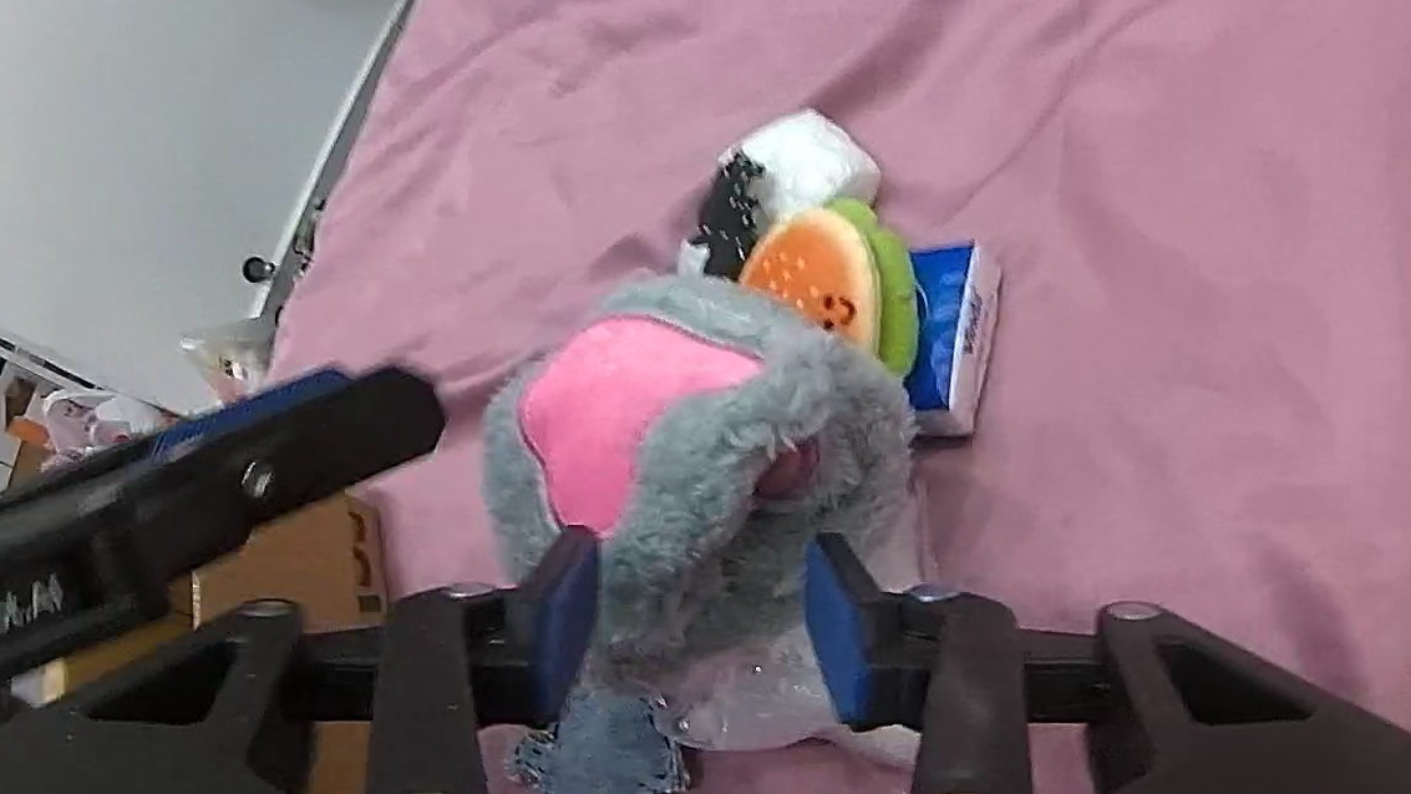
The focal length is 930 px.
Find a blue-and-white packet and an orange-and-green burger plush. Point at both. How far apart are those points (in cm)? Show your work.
Blue-and-white packet: at (955, 335), depth ≈ 24.1 cm
Orange-and-green burger plush: at (831, 286), depth ≈ 23.9 cm
Offset across the image ≈ 3.6 cm
Depth offset = 24.1 - 23.9 = 0.2 cm
Straight-line distance = √(offset across the image² + depth offset²) = √(3.6² + 0.2²) = 3.6 cm
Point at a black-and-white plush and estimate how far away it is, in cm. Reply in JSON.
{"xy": [781, 186], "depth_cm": 29.3}
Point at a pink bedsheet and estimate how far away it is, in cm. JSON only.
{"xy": [1298, 5], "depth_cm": 22.5}
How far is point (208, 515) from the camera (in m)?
0.12
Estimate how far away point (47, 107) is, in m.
1.09
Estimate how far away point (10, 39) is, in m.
1.02
